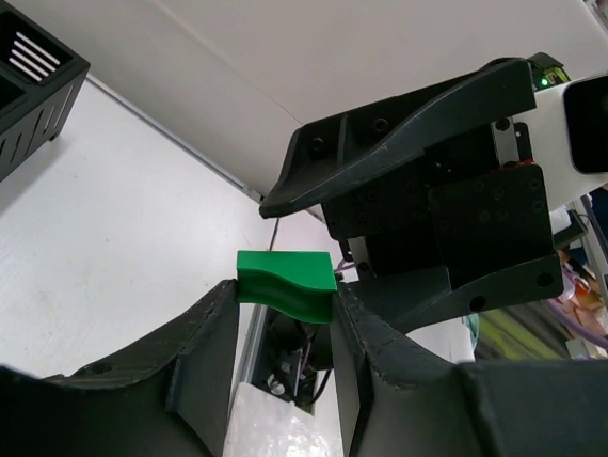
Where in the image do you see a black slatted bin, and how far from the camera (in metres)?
(8, 79), 0.408 metres

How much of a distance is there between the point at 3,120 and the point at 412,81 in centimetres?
54.8

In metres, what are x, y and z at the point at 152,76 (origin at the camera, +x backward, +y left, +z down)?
(-0.708, 0.257, -0.256)

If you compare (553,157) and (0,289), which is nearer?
(553,157)

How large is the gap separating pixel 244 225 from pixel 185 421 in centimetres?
65.3

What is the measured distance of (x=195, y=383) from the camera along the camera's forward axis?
0.278 ft

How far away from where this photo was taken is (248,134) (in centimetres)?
76.0

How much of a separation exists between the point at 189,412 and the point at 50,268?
1.544 feet

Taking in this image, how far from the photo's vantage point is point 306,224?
83.3 centimetres

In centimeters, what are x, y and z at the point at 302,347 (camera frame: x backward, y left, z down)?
(-63.3, 0.2, 18.2)

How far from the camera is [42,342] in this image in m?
0.423

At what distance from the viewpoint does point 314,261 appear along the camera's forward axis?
14.2cm

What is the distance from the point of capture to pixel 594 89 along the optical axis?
18.0 centimetres

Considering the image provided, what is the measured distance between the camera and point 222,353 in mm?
113

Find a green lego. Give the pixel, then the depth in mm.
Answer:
[286,284], 135 mm

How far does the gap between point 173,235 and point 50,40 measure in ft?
0.916

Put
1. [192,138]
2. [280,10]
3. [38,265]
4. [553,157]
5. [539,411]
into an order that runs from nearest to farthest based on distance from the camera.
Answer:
1. [539,411]
2. [553,157]
3. [38,265]
4. [280,10]
5. [192,138]

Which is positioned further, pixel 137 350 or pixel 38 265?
pixel 38 265

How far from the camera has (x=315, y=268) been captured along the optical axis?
0.458 ft
